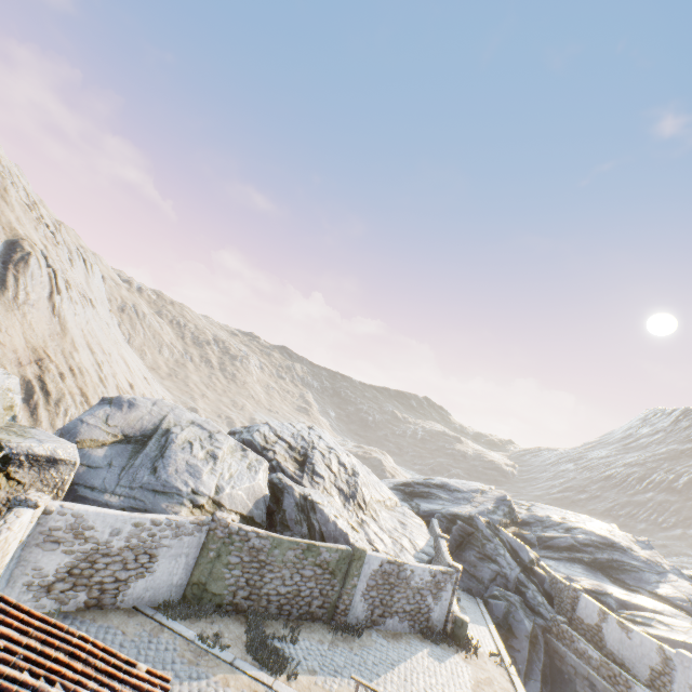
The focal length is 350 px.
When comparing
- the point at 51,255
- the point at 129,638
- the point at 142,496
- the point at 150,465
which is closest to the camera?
the point at 129,638

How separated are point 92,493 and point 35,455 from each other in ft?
8.42

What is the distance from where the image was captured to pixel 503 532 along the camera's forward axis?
2691cm

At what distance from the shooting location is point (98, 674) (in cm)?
528

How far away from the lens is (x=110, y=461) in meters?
14.3

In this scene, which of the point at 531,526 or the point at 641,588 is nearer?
the point at 641,588

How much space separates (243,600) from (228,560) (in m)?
1.74

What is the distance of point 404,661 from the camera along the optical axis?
46.2 ft

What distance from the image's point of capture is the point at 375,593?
1576 cm

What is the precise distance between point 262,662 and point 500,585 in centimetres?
1910

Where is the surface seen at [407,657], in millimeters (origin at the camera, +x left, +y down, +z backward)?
(-2535, 12946, -14359)

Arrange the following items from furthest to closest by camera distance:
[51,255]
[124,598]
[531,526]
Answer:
[51,255] > [531,526] > [124,598]

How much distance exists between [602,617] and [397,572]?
47.2 feet

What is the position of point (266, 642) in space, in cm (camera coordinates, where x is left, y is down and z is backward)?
(278, 1038, -1210)

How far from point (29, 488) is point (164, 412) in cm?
799

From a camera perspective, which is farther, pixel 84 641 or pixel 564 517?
pixel 564 517

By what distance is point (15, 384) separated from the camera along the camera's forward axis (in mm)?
14500

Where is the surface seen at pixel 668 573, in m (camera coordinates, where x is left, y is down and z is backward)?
(-27.68, 19.52, -29.67)

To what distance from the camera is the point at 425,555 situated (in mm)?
22281

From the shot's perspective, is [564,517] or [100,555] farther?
[564,517]

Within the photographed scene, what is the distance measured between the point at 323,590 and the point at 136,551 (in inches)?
303

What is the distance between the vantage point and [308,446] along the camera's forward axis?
87.0ft

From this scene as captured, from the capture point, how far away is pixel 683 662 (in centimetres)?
1659
